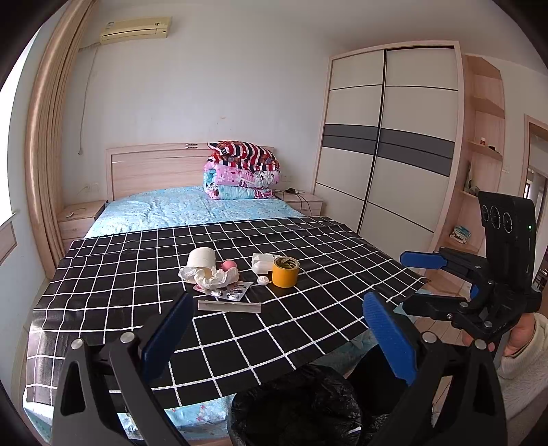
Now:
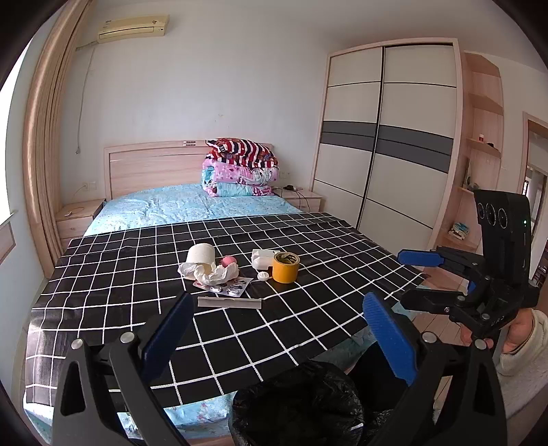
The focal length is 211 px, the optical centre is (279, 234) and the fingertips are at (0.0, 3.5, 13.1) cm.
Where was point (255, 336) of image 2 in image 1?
[254, 339]
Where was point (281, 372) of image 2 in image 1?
[279, 376]
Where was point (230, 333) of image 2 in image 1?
[229, 337]
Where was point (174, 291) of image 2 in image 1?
[175, 293]
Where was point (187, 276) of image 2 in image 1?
[187, 280]
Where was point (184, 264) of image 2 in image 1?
[184, 268]
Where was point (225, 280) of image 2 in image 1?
[225, 284]
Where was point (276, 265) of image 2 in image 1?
[276, 270]
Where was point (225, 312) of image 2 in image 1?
[225, 315]
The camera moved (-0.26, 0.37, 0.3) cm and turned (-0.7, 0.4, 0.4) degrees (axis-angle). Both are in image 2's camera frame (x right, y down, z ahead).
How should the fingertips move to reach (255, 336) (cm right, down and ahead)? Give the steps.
Same point in image 1: (254, 339)
Lens distortion: small
Corrected for the turn = (254, 339) rotated by (0.7, -0.4, -0.4) degrees = (253, 336)
Disparity in x = 253 − 255 = -2 px, too small to triangulate
Estimated depth ≈ 25.6 cm
Right of the camera ≈ -3.2 cm
Down from the camera ≈ 13.4 cm
Offset = (right, down, depth) − fingertips = (-3.2, 13.4, 25.6) − (0.0, 3.5, 13.1) = (-3.2, 9.9, 12.5) cm
Between the fingers? no
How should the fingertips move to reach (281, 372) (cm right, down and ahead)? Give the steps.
Same point in image 1: (279, 376)
Lens distortion: too large to triangulate
Estimated depth ≈ 20.8 cm
Right of the camera ≈ 0.1 cm
Down from the camera ≈ 16.1 cm
Offset = (right, down, depth) − fingertips = (0.1, 16.1, 20.8) − (0.0, 3.5, 13.1) = (0.1, 12.6, 7.7) cm
Between the fingers? no
